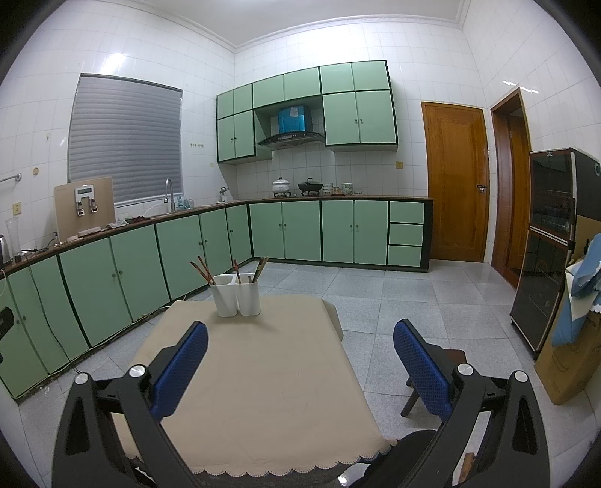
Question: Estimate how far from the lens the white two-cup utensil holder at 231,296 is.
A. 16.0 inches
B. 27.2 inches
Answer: B

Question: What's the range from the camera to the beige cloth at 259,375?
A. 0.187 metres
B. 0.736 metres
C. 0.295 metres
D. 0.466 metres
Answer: D

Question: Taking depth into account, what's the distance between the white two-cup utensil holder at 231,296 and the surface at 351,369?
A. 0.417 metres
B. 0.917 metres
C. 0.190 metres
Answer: A

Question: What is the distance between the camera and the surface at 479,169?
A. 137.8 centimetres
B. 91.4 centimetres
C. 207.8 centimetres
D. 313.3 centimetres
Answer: C

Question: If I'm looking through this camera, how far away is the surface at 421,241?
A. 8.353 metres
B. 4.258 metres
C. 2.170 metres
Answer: C

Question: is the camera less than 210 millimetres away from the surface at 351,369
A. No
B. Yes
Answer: A

